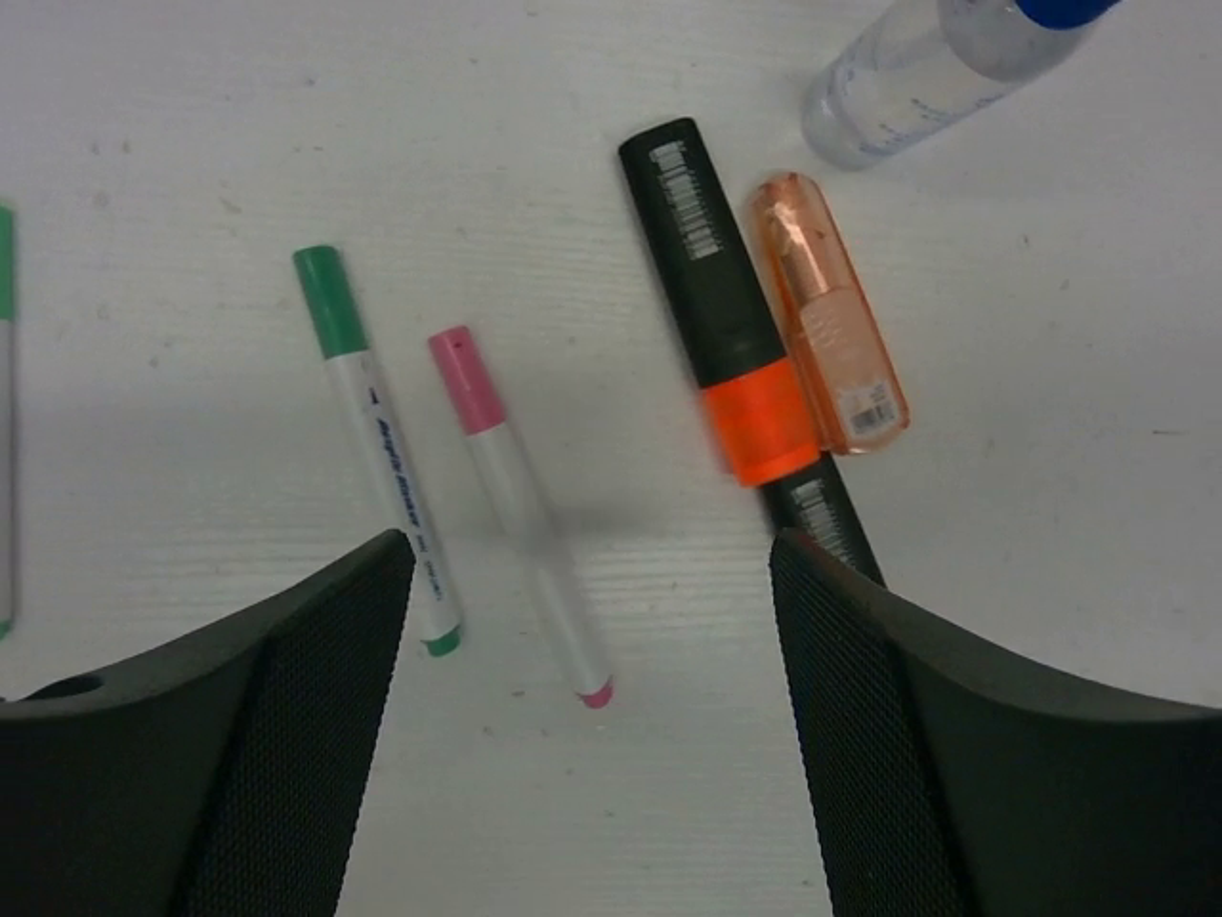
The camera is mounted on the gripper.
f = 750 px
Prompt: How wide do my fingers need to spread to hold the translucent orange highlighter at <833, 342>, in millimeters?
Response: 26 millimeters, roughly.

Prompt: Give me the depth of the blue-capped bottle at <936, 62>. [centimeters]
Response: Looks like 15.6 centimeters.

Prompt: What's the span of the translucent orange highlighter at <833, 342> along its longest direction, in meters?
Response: It's 0.083 meters long.

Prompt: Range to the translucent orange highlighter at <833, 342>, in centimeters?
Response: Roughly 21.6 centimeters.

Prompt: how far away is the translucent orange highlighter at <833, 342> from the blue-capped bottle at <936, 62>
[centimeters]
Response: Close to 7.8 centimeters.

